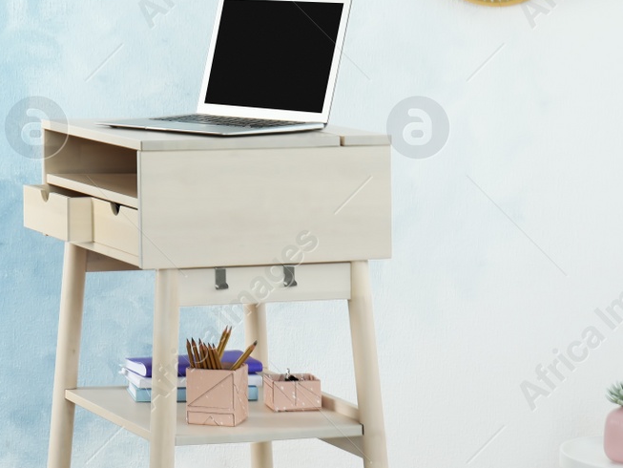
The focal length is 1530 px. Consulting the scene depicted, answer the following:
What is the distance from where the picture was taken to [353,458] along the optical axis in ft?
10.5

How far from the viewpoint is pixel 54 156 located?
2.66 metres

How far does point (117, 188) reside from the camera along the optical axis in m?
2.59

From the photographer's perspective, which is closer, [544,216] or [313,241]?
[313,241]

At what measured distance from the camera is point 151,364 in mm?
2582

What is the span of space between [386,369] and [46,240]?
2.47ft

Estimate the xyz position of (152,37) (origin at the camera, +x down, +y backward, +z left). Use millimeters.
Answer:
(-394, -3084, 321)

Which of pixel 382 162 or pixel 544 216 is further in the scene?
pixel 544 216

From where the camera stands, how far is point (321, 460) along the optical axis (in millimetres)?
3189

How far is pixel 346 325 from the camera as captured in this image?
3.18m

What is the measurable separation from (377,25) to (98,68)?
1.87 feet

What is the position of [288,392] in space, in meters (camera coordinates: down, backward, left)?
(0.26, -2.47, 0.04)

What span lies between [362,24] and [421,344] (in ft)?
2.19

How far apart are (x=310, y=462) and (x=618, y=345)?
69cm

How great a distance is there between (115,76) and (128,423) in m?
0.96

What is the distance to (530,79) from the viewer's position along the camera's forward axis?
317 cm

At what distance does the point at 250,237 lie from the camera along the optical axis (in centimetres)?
228

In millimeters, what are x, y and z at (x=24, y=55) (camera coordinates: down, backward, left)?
(-356, -3056, 575)

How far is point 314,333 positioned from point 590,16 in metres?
0.86

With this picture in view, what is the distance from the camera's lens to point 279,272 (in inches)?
91.3

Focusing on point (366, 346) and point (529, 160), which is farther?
point (529, 160)
